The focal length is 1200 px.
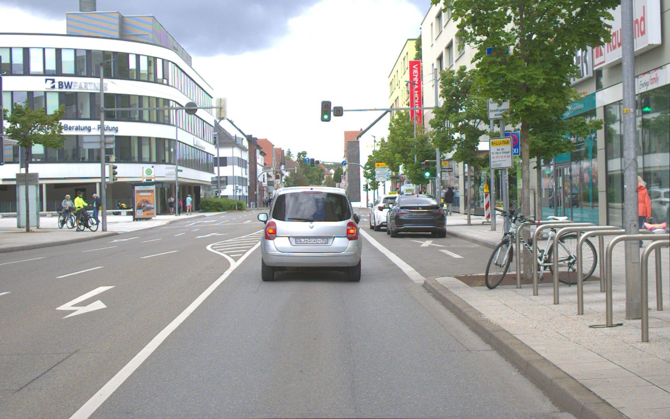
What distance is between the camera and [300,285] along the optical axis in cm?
1906

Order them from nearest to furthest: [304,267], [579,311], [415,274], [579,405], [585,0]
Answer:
[579,405], [579,311], [585,0], [304,267], [415,274]

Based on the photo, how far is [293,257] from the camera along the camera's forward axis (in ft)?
61.7

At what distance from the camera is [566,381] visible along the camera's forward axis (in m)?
8.81

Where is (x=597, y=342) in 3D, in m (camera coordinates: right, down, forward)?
(2.41, 1.24, 10.85)

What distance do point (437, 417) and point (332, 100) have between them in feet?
171

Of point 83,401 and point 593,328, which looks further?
point 593,328

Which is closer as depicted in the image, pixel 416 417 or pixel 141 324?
pixel 416 417

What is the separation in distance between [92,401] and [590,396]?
351cm

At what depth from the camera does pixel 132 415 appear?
26.6 ft

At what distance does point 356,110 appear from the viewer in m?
60.2

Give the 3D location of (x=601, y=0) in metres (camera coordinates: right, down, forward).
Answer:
(3.95, -2.99, 17.58)

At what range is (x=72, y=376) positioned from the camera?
381 inches

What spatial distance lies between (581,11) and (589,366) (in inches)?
350

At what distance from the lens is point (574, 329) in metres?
11.9

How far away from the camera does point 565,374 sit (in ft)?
30.0

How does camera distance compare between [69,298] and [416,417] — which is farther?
[69,298]

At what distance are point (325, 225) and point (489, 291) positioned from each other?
134 inches

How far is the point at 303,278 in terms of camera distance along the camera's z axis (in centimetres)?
2002

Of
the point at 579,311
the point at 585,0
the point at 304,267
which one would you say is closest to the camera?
the point at 579,311

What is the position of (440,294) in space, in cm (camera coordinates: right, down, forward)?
(157, 130, 1743)

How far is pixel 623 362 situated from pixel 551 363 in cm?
57

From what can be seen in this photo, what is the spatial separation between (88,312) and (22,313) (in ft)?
3.14
